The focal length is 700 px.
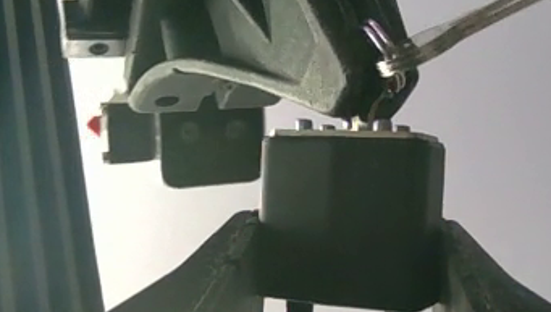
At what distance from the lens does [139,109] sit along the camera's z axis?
0.767ft

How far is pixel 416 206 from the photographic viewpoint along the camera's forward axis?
126 mm

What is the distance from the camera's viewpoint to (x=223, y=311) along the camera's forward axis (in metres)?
0.10

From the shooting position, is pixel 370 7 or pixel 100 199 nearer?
pixel 370 7

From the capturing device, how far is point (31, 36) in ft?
9.98

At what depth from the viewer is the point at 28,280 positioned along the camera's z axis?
2528 millimetres

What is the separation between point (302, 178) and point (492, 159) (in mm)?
701

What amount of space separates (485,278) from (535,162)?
2.341 ft

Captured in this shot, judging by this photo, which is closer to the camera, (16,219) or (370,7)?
(370,7)

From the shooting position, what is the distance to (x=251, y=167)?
27.4 cm

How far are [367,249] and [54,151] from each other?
2.89m

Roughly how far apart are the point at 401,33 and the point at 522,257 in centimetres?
68.0

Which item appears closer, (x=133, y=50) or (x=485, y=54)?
(x=133, y=50)

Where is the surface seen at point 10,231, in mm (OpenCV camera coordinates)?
(-907, 263, 2546)

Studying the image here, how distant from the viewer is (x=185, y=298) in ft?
0.32

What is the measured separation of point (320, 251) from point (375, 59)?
0.122 ft

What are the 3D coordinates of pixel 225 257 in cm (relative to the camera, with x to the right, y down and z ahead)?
(-0.8, 1.6, 11.5)

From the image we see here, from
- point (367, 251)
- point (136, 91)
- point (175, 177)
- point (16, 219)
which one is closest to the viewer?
point (367, 251)

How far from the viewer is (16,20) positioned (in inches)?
118.11

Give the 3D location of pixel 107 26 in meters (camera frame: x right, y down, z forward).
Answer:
(-0.050, -0.040, 0.220)

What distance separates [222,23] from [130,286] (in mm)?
841

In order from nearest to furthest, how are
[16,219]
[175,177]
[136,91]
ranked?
[136,91] < [175,177] < [16,219]

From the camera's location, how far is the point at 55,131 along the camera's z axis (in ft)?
9.65
